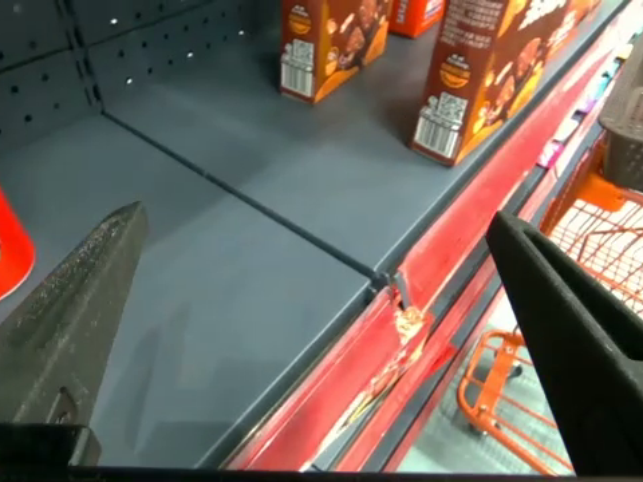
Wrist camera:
Which one is farther, camera-wise: the point at (24, 261) or the point at (20, 205)?
A. the point at (20, 205)
B. the point at (24, 261)
-> A
Which one is farther, camera-wise: the point at (182, 123) or the grey shelf at (255, 255)?
A. the grey shelf at (255, 255)
B. the point at (182, 123)
-> B
Which one is farther, camera-wise: the point at (79, 22) or the point at (150, 423)?
A. the point at (79, 22)
B. the point at (150, 423)
-> A
Which one is farther, camera-wise: the point at (62, 244) or the point at (118, 115)?
A. the point at (62, 244)
B. the point at (118, 115)
-> B
need distance the point at (24, 261) to the grey shelf at (255, 255)
A. 8 centimetres
B. 14 centimetres
C. 5 centimetres
-> B
